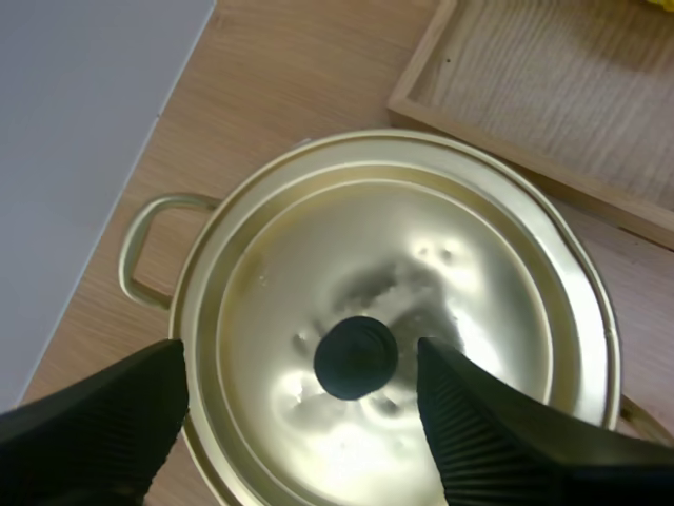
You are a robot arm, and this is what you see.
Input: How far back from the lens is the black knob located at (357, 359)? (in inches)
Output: It's about 5.1 inches away.
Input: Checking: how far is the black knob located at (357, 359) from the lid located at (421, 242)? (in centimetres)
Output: It comes to 5.2 centimetres.
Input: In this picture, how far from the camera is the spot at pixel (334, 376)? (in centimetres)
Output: It's roughly 12.8 centimetres from the lens.
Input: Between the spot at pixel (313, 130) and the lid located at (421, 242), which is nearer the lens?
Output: The lid located at (421, 242) sits closer.
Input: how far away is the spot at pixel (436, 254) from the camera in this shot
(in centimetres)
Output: 15.3 centimetres.
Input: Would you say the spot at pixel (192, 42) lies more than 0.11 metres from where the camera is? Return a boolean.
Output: True
